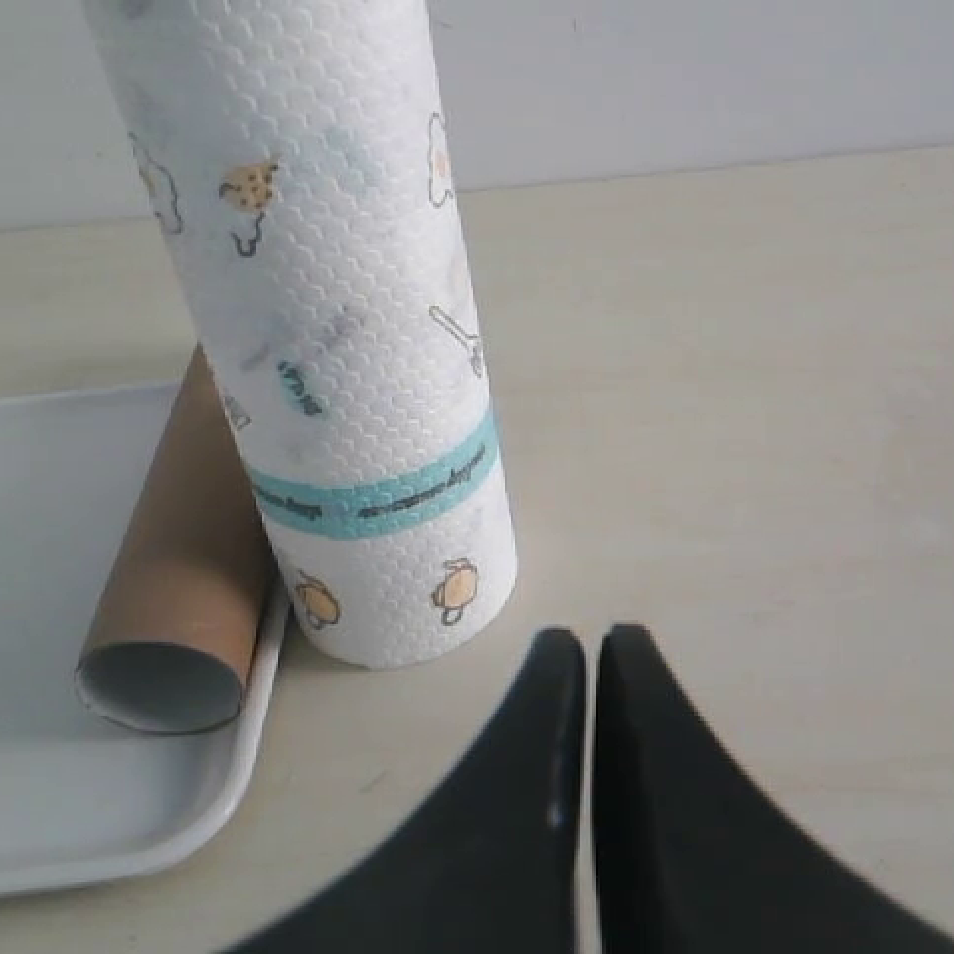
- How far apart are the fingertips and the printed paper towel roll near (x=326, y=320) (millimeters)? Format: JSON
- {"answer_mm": 169}
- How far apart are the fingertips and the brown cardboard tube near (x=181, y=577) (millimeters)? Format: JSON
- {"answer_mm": 241}
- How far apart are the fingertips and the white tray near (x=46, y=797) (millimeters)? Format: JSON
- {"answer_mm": 272}
